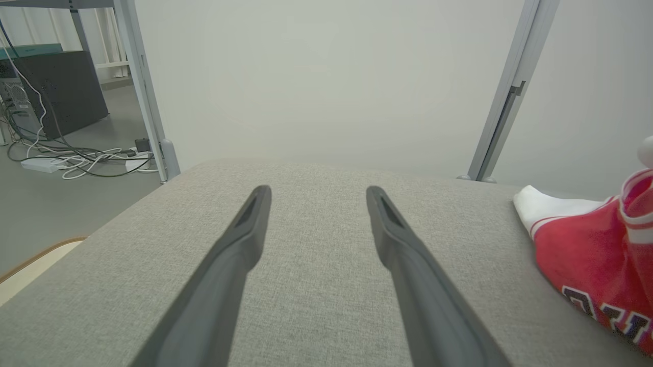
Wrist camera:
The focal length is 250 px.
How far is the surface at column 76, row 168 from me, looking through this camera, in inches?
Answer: 43.1in
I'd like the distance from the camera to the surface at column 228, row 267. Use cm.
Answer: 6.8cm
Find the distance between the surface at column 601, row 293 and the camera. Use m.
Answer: 0.179m
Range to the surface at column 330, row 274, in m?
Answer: 0.228m
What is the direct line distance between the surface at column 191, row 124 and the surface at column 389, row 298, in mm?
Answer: 797mm
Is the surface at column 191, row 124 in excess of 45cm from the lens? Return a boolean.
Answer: true
